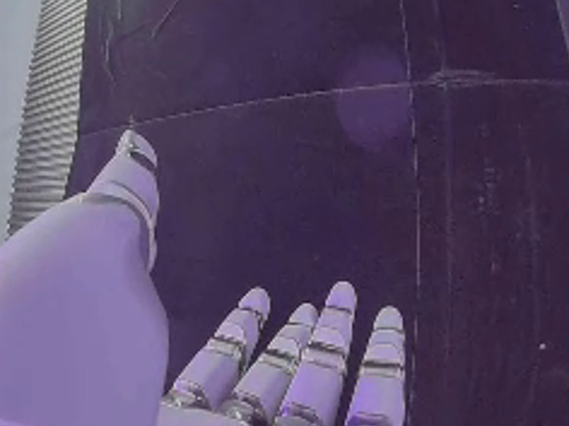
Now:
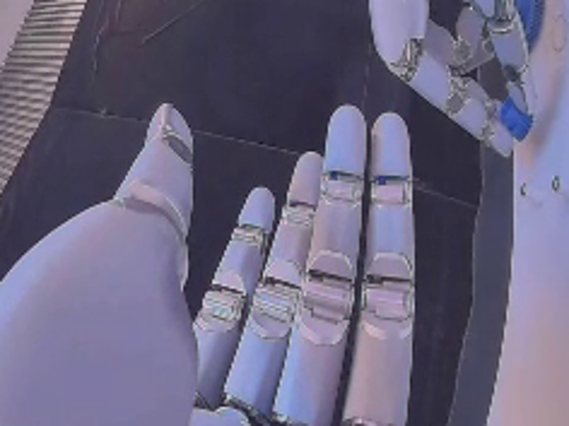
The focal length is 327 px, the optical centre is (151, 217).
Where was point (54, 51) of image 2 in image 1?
[68, 79]
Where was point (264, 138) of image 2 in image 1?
[306, 88]
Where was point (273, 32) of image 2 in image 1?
out of view
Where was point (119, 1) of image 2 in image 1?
[118, 3]
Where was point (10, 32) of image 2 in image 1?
[22, 77]
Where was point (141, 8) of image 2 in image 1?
[142, 1]
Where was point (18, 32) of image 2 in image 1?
[29, 74]
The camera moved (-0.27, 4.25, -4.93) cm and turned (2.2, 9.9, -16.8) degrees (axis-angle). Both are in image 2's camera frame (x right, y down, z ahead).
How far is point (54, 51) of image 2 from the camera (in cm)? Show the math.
Same point in image 1: (68, 79)
Lens distortion: too large to triangulate
Depth ~ 124.2 cm
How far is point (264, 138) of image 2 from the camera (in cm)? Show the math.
Same point in image 1: (306, 88)
Lens distortion: too large to triangulate
Depth ~ 73.9 cm
